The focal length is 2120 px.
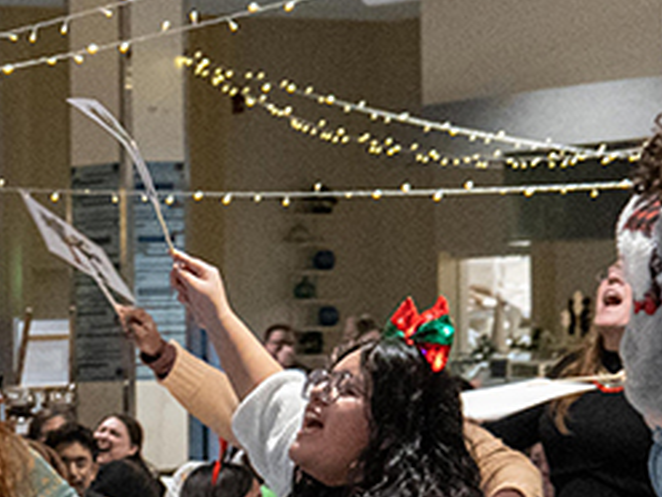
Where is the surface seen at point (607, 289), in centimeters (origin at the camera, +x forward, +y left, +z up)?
(340, -43, -7)

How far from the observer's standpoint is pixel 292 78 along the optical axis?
1862cm

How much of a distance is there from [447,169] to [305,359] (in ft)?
10.6

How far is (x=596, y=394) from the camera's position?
4821 millimetres

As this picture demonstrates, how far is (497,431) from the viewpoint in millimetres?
4984

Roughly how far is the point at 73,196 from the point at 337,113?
202 inches

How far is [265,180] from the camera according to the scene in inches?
720

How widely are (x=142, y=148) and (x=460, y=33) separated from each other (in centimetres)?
220

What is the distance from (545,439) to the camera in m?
4.90

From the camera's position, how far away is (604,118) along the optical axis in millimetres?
13025

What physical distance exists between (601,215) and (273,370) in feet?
32.5

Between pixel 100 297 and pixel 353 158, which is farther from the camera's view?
pixel 353 158

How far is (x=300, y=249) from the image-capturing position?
18.5 metres

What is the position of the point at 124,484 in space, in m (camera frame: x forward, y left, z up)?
(8.83, 0.87, -0.99)

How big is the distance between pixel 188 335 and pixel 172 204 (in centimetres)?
86

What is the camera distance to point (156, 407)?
47.3 feet

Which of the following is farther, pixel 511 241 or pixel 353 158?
pixel 353 158

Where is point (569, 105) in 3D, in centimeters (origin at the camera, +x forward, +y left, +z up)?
(1316, -144, 86)

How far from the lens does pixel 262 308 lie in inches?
712

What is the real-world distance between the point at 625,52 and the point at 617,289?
980cm
